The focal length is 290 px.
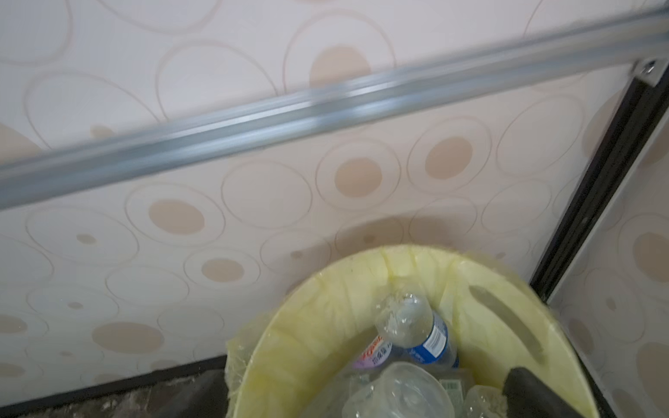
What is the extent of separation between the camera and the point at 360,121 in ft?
0.885

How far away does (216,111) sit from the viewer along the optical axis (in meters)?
0.277

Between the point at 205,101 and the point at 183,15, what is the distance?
2.45 inches

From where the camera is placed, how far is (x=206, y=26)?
9.47 inches

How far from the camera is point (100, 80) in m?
0.264

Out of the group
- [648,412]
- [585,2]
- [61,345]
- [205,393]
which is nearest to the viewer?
[205,393]

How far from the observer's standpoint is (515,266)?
19.90 inches

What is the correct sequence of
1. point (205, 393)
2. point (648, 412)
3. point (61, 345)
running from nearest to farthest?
point (205, 393) < point (648, 412) < point (61, 345)

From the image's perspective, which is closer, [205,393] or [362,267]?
[205,393]

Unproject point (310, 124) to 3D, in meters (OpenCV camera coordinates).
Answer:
(-0.020, -0.071, 0.268)

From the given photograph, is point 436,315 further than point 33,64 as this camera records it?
Yes

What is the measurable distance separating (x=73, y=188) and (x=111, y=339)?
1.211ft

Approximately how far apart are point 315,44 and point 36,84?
22.4 centimetres

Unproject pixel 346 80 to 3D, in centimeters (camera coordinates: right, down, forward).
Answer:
(1.3, -10.9, 26.9)

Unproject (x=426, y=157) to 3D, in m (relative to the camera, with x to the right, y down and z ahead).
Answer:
(0.112, -0.057, 0.337)

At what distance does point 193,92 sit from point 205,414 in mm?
253

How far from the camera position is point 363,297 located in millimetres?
336

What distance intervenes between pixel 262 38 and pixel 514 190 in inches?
13.88

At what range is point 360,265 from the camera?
307 mm

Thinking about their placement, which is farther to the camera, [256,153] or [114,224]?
[114,224]

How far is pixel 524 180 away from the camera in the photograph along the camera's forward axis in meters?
0.369

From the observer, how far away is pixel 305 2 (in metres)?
0.232

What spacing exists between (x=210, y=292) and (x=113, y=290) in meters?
0.127
